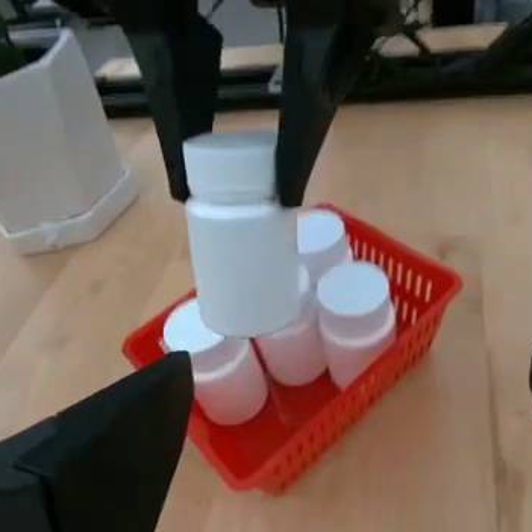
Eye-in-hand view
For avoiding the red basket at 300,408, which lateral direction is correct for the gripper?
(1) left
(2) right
2
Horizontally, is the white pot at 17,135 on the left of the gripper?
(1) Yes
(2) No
1
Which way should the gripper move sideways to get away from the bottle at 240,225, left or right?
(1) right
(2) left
1
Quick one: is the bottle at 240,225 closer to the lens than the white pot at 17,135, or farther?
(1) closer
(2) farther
1
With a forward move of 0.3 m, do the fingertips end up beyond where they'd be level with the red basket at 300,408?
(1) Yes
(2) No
1
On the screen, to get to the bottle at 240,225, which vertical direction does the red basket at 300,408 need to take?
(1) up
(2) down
1
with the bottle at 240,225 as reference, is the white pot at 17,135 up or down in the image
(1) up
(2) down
1
